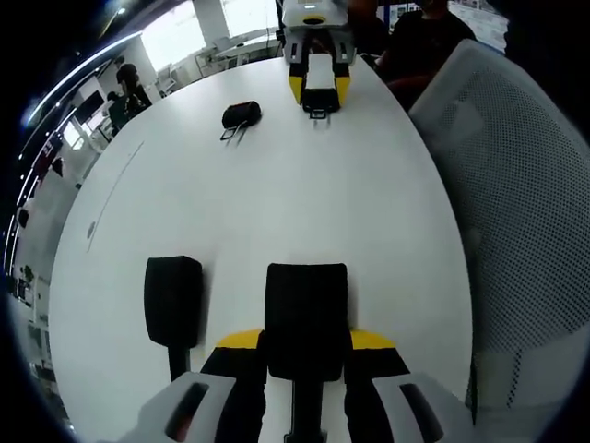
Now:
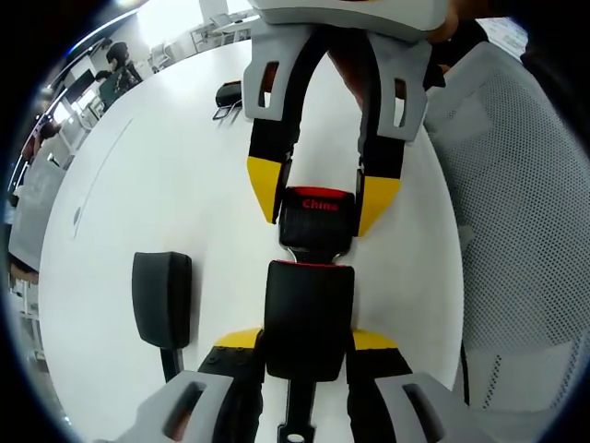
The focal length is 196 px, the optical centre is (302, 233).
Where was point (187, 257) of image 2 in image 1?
[197, 262]
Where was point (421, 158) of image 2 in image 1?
[417, 162]
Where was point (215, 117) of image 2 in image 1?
[222, 138]
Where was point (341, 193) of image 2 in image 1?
moved
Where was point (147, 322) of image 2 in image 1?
[155, 322]
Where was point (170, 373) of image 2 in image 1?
[176, 375]
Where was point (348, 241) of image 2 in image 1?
moved
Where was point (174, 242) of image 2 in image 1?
[186, 250]
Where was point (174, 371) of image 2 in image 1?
[180, 373]
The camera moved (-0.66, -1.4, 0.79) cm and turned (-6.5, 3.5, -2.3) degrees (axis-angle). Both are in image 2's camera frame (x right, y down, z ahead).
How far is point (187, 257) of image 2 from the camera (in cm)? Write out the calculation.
Same point in image 1: (197, 262)
Lens distortion: too large to triangulate
Depth: about 13.4 cm
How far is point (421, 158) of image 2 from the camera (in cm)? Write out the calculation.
Same point in image 1: (417, 162)
Lens distortion: too large to triangulate
Depth: about 16.9 cm
